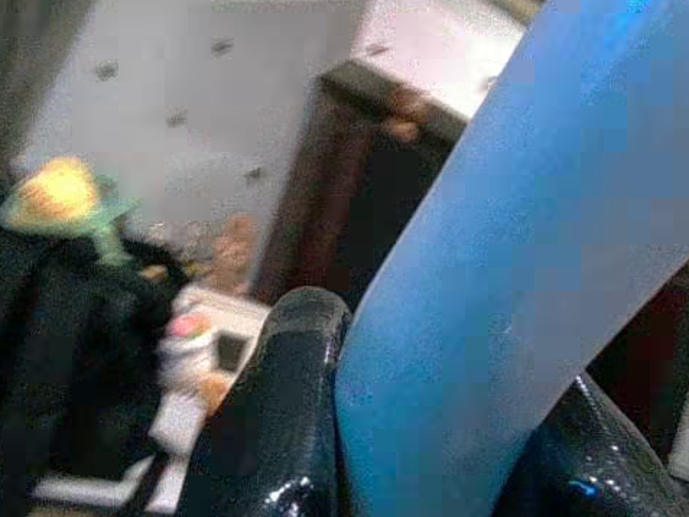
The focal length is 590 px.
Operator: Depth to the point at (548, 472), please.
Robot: Around 2.2in
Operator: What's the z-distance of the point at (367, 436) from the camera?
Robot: Around 2.5in
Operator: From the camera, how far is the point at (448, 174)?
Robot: Around 2.4in
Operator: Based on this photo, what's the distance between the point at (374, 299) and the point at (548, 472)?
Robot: Around 1.0in
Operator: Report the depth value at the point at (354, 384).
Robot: Around 2.5in
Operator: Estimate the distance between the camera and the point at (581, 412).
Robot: Around 2.4in
